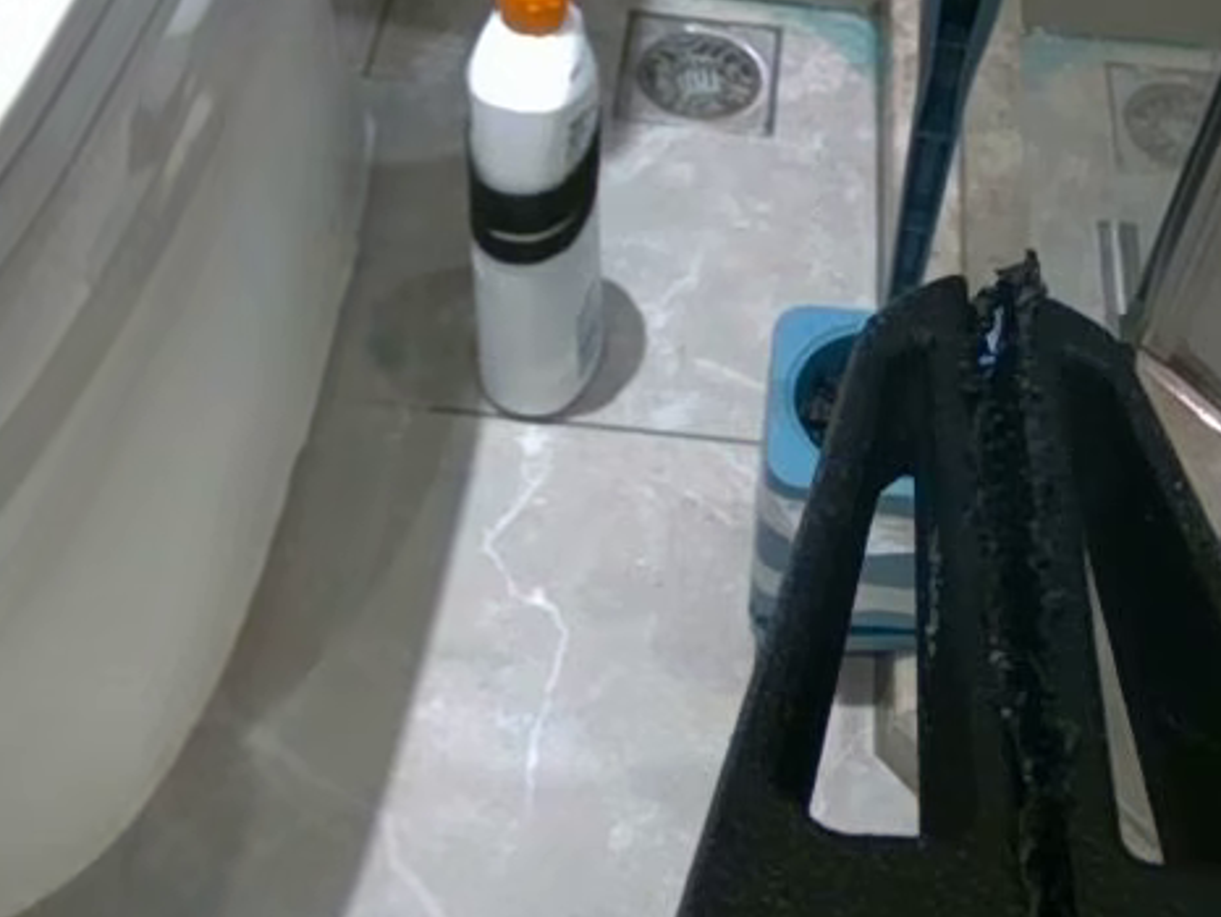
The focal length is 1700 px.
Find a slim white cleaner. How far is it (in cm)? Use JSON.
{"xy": [538, 197], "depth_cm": 78.5}
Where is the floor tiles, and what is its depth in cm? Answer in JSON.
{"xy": [499, 708], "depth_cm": 81.4}
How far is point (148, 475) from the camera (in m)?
0.717
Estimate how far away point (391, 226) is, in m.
0.966
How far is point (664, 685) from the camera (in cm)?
83.3
